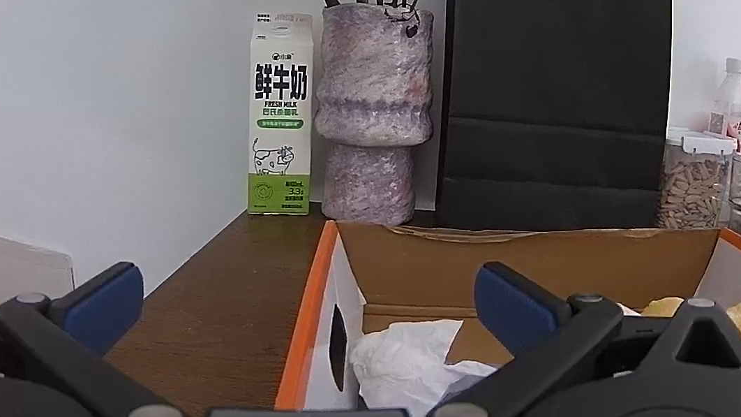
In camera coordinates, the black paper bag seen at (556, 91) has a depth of 20.1 inches.
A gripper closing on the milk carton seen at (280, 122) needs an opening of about 2.7 inches.
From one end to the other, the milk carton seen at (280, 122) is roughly 9.1 inches.
